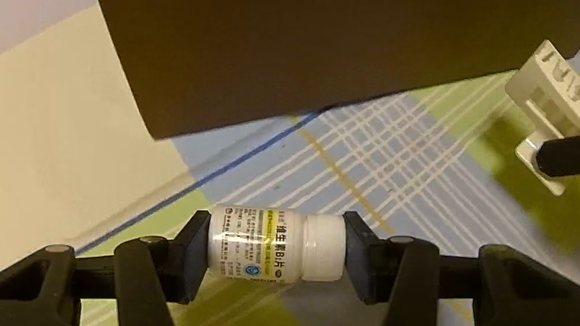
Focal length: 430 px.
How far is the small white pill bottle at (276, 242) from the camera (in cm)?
14.3
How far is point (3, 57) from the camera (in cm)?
27.2
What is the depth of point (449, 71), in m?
0.261
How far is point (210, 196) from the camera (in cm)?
22.9
